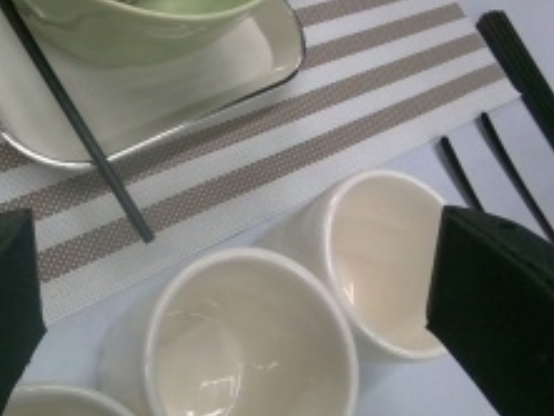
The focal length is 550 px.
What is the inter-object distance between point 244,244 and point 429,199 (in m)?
0.08

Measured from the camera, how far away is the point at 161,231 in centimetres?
21.7

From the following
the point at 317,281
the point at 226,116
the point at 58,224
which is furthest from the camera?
the point at 226,116

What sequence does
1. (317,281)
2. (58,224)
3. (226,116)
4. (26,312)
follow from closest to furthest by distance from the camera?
(26,312) < (317,281) < (58,224) < (226,116)

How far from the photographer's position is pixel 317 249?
0.17 meters

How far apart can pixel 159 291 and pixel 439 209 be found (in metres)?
0.11

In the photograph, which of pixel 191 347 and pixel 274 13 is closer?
pixel 191 347

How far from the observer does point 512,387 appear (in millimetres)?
83

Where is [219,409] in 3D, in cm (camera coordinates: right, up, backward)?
(-2.2, -7.4, -19.9)

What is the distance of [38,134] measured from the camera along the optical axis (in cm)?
20.0

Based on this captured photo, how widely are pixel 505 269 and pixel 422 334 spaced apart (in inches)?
4.82

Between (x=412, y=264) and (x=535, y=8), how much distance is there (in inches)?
10.98

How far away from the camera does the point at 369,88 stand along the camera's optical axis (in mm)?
302

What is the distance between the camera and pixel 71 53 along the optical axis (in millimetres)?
217

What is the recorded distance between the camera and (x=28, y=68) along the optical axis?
20.6cm

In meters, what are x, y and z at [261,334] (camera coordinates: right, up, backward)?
(-0.006, -0.044, -0.192)

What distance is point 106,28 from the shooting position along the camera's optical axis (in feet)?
0.57

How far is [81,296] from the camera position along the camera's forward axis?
0.632ft

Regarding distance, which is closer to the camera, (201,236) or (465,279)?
(465,279)

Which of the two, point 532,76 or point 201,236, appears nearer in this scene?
point 201,236

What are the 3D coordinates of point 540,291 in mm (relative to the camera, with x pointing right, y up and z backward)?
(32, -10, -74)

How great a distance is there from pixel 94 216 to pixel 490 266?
158 millimetres

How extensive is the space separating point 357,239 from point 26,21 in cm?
15.7
